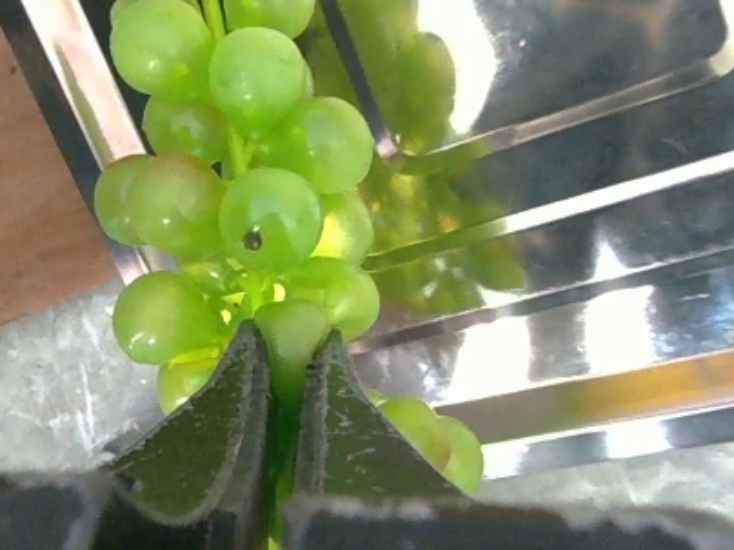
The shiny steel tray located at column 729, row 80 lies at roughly 17.6 cm from the camera.
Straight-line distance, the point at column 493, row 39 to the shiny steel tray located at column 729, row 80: 5.3 cm.
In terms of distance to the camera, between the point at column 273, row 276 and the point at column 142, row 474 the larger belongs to the point at column 273, row 276.
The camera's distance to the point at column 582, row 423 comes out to 21.6 cm.
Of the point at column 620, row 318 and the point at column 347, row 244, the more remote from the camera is the point at column 620, row 318.
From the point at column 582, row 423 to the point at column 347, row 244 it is 9.6 cm.
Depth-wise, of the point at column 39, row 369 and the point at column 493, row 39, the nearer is the point at column 493, row 39.
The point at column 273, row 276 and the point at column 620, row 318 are 9.9 cm apart.
